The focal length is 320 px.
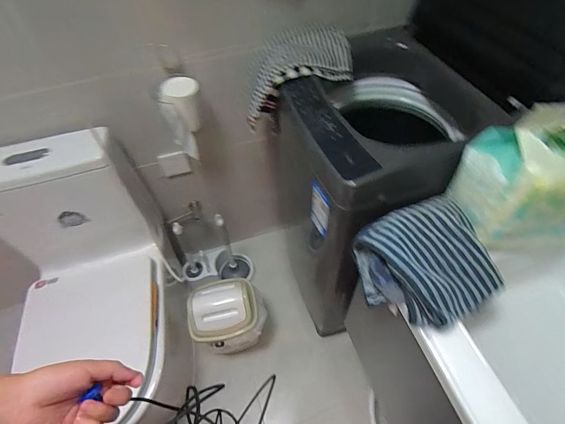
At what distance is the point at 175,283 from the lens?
1291mm

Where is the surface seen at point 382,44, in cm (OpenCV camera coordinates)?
(25.6, -42.7, 80.6)

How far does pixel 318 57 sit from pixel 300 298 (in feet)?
3.082

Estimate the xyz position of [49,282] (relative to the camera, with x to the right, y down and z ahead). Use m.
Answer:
(-0.696, 0.210, 0.941)

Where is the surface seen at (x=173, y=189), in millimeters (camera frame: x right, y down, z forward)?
(-390, -82, 1126)

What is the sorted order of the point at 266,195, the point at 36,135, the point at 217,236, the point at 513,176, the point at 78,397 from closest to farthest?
the point at 78,397 → the point at 513,176 → the point at 36,135 → the point at 266,195 → the point at 217,236

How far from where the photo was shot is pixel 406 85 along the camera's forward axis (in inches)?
32.71

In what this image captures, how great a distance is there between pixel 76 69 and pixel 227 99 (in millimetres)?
365

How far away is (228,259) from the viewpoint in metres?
1.368

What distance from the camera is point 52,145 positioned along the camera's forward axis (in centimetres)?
79.6

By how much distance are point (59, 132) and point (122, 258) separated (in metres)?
0.415

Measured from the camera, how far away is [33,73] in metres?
0.696

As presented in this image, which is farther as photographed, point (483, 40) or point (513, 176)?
point (483, 40)

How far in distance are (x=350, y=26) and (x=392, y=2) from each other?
112 millimetres

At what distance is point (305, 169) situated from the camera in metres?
1.146

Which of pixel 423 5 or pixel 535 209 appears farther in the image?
pixel 423 5

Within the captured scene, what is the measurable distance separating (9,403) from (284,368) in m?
1.007

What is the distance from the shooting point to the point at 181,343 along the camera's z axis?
3.959ft

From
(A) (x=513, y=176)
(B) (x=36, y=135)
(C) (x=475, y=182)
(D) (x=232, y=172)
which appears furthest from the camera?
(D) (x=232, y=172)

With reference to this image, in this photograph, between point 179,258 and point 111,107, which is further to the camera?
point 179,258

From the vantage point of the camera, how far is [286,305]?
1.341 m

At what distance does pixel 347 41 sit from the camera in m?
0.792

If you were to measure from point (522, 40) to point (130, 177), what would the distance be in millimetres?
1142
